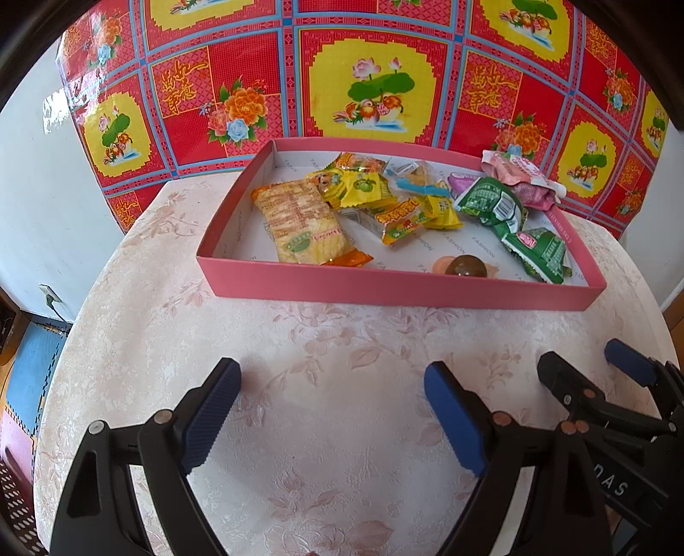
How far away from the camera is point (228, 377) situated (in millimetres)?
98

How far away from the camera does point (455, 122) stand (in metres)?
0.195

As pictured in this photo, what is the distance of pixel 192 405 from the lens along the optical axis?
0.238 ft

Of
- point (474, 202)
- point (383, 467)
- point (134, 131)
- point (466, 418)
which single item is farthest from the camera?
point (134, 131)

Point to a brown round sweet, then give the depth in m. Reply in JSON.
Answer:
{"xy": [466, 269], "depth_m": 0.137}

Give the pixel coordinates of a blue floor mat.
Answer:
(30,368)

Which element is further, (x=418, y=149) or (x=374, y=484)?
(x=418, y=149)

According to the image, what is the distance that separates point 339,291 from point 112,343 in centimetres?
14.5

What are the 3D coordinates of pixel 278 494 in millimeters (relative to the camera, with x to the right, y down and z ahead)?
(-22, 84, 83)

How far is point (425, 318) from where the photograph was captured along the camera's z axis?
13.5 cm

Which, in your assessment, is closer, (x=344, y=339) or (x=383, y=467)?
(x=383, y=467)

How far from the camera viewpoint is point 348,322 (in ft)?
0.439

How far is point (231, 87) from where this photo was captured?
173 mm

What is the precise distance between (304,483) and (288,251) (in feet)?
0.366

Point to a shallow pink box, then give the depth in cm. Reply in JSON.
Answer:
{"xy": [397, 288], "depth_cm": 12.6}

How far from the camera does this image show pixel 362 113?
0.656 feet

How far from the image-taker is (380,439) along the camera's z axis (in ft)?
0.322

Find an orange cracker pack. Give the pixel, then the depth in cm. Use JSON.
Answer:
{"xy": [299, 220], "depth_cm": 14.6}

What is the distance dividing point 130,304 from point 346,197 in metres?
0.157

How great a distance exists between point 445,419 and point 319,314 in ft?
0.266

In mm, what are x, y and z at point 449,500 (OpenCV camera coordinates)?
(51, 91, 78)

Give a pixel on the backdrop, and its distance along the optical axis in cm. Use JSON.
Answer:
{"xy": [363, 85], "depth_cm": 17.8}
